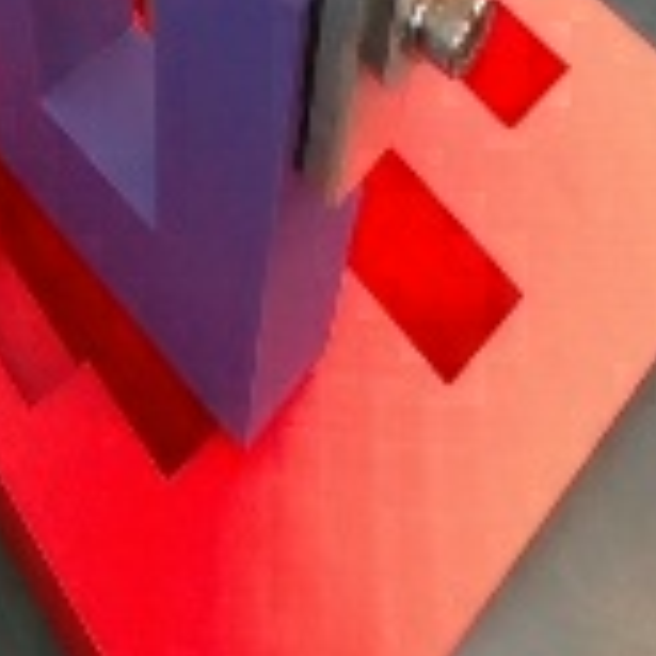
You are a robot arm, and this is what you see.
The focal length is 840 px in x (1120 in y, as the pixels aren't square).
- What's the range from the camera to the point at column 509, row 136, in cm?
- The camera is 26.1 centimeters from the point at column 509, row 136.
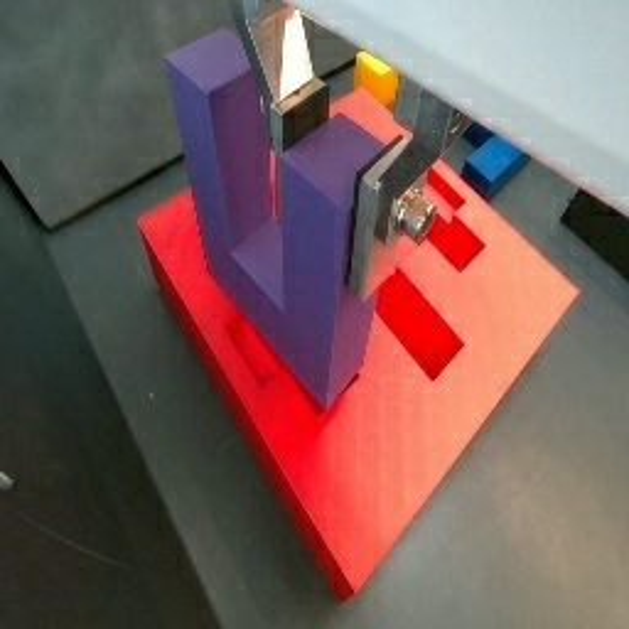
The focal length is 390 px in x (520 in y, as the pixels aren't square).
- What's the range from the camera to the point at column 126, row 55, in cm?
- The camera is 34.4 centimeters from the point at column 126, row 55.
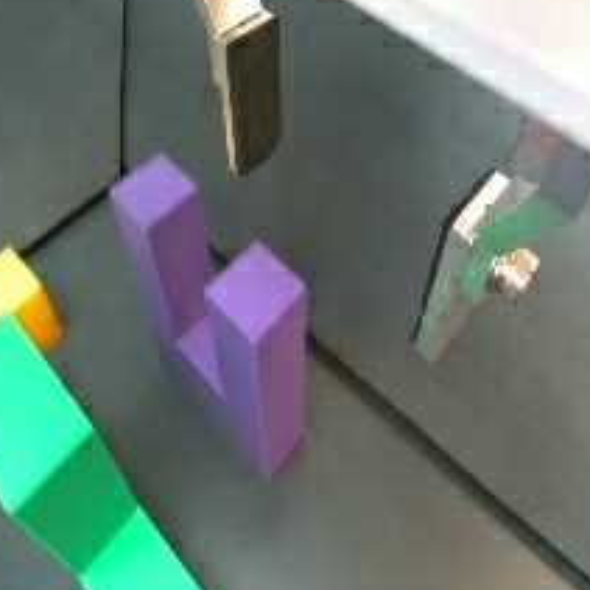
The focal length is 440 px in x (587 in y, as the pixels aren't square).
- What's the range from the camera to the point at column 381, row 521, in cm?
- The camera is 23.2 centimeters from the point at column 381, row 521.
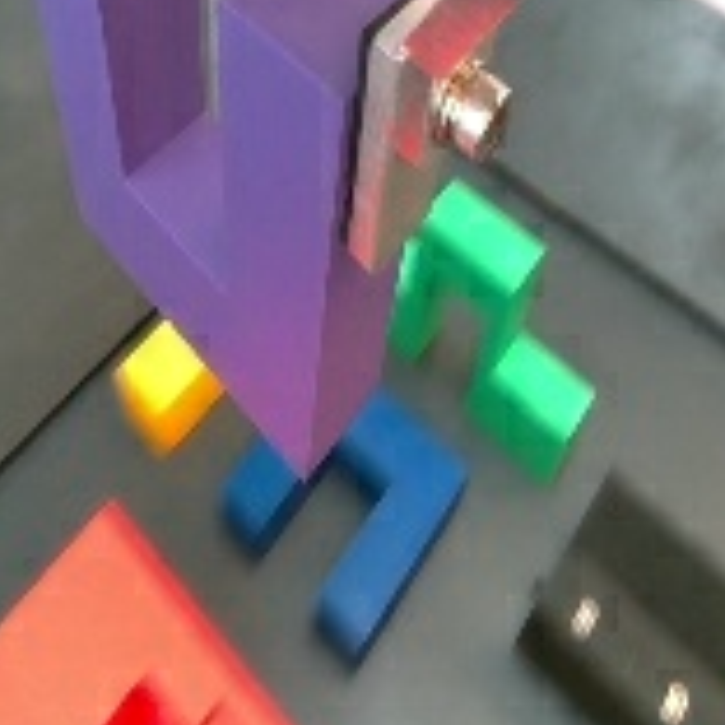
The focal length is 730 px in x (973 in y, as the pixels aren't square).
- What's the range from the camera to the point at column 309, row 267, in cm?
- The camera is 15.4 centimeters from the point at column 309, row 267.
